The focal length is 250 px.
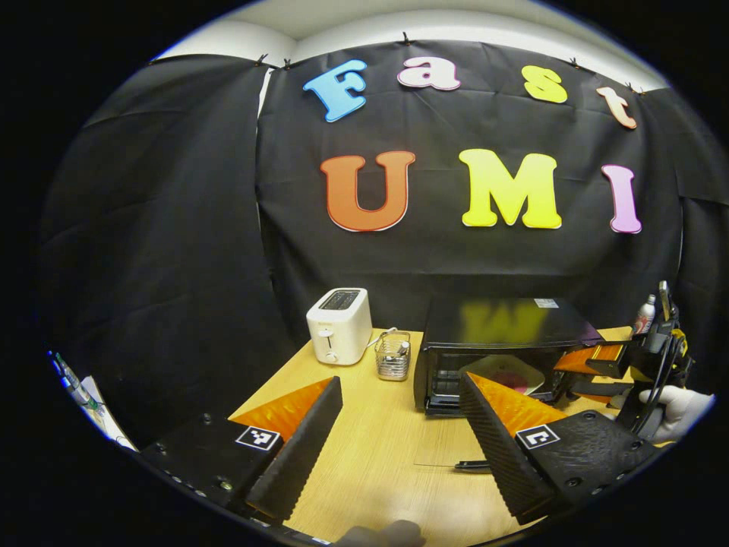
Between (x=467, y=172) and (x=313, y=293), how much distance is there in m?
0.678

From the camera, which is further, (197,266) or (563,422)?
(197,266)

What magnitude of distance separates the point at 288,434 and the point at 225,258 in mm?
722

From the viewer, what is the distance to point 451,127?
0.583 m

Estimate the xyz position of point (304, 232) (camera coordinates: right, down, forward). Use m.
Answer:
(-0.200, -0.151, 0.778)

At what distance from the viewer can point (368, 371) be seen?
51.6 centimetres

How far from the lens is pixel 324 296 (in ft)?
2.058

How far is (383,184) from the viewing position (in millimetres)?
683

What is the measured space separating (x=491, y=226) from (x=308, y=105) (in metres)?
0.796

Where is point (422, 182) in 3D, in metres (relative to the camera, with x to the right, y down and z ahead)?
(0.161, -0.303, 0.649)

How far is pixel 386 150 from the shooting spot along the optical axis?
0.655 m

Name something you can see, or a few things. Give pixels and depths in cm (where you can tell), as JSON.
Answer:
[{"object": "white toaster", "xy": [339, 325], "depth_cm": 50.7}, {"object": "wire utensil basket", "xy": [393, 355]}, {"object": "black electric oven", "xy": [504, 334], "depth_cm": 31.3}]

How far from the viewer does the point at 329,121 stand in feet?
2.205

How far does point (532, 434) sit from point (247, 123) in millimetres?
993

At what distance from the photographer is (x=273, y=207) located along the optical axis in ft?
2.511

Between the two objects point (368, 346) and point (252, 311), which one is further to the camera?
point (252, 311)

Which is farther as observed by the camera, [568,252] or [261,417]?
[568,252]

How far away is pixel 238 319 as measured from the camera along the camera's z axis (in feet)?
2.338
